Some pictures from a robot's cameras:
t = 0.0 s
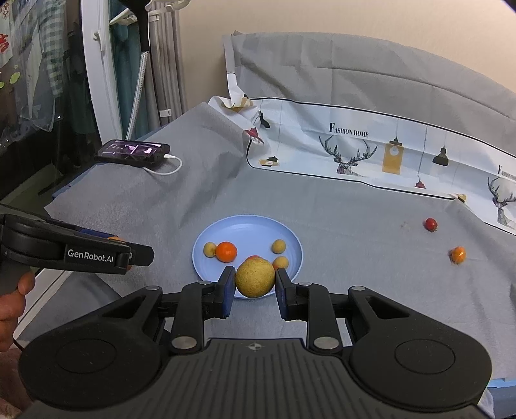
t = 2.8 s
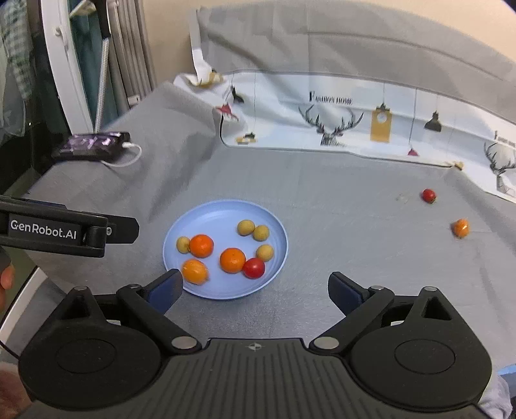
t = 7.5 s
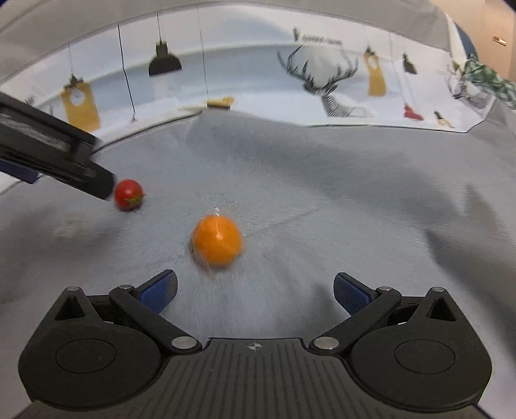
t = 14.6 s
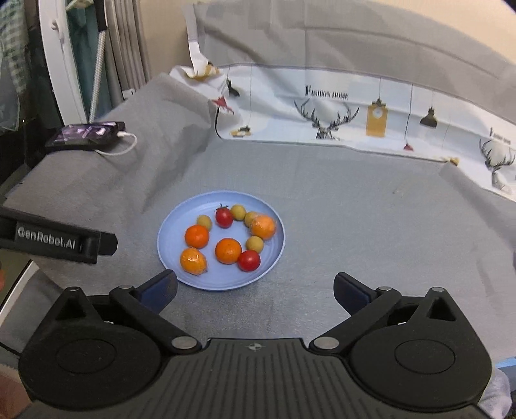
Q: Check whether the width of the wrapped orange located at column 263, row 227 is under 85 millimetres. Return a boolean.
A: true
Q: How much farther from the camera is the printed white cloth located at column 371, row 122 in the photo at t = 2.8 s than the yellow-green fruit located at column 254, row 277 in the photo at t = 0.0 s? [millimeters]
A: 480 millimetres
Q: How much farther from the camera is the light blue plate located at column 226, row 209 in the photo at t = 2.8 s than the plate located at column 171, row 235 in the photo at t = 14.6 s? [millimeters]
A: 65 millimetres
